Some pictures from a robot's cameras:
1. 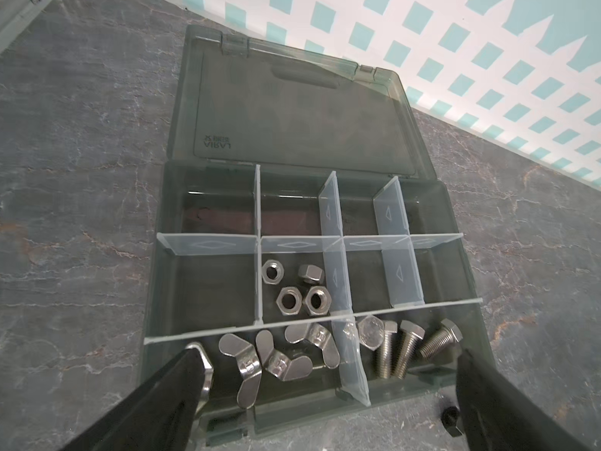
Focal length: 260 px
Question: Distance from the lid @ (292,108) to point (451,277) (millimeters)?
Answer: Approximately 274mm.

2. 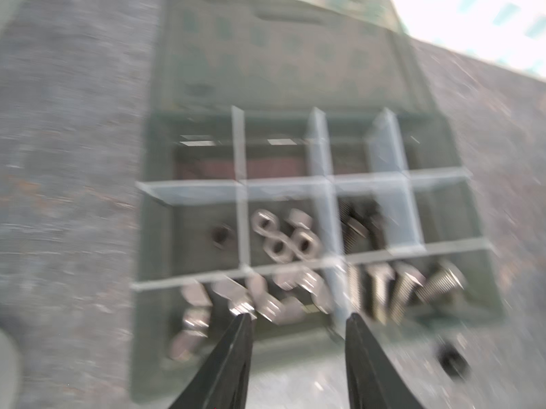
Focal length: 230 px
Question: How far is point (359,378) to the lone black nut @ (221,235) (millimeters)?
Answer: Approximately 177mm.

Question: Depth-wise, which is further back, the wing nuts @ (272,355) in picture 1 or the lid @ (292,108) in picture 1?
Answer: The lid.

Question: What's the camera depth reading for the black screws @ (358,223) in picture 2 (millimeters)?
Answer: Approximately 220mm.

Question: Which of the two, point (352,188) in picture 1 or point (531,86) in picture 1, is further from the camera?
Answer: Point (531,86) in picture 1.

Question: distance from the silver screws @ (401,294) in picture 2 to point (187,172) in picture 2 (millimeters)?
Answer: Approximately 237mm.

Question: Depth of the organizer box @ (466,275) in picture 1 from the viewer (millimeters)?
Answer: Approximately 260mm.

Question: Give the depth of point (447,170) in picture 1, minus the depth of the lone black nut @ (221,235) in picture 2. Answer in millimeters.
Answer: 143mm.

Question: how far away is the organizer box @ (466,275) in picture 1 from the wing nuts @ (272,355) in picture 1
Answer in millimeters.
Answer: Approximately 211mm.

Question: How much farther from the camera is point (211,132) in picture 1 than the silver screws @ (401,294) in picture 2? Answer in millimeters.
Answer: 69mm.

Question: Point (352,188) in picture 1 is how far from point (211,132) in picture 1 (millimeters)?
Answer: Approximately 161mm.

